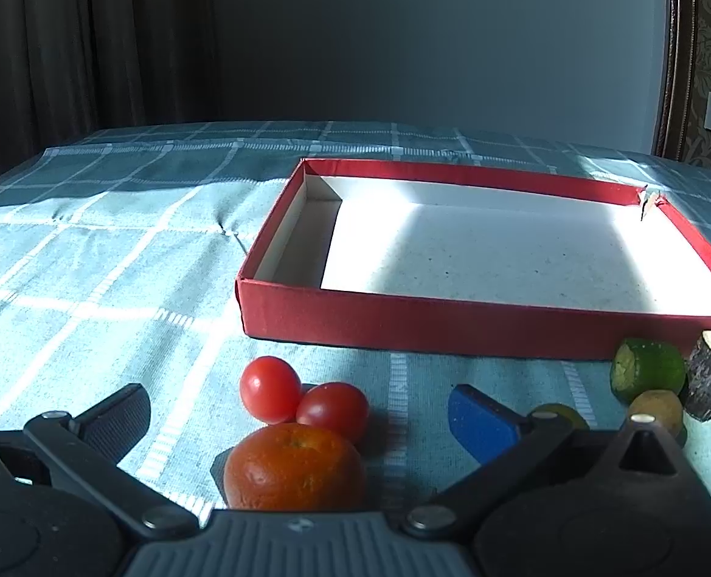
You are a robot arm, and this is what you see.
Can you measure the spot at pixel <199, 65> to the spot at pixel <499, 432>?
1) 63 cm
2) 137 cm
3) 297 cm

2

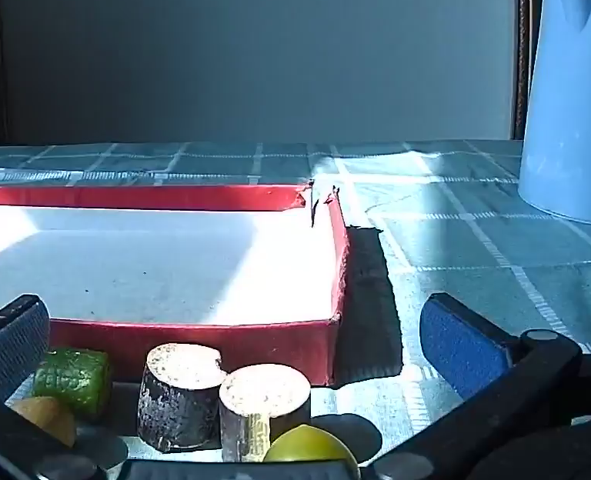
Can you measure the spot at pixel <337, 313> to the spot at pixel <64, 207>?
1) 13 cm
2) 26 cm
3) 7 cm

2

